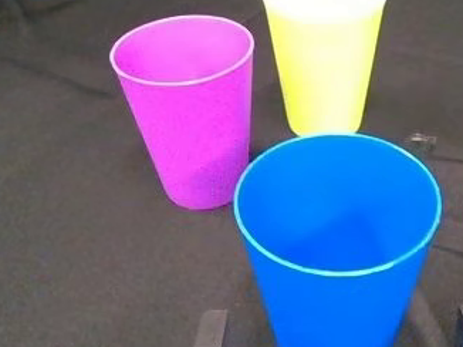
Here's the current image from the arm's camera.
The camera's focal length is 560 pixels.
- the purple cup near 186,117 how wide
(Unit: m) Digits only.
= 0.054
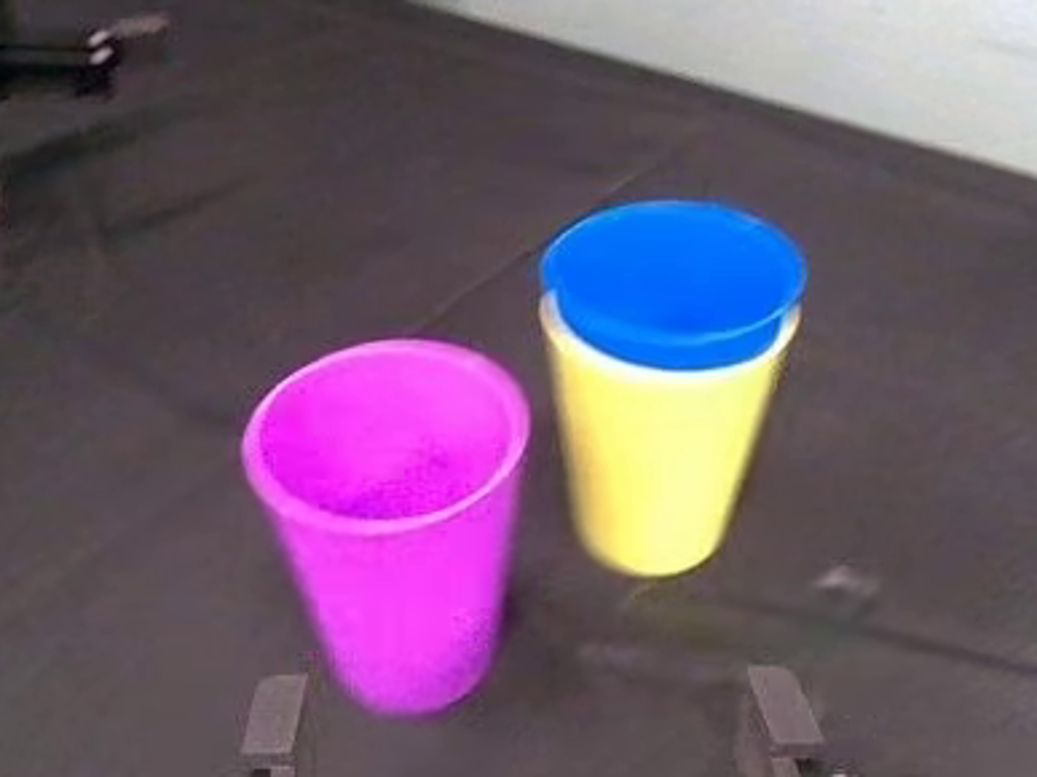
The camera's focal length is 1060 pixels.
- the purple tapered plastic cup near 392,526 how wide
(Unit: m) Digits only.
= 0.056
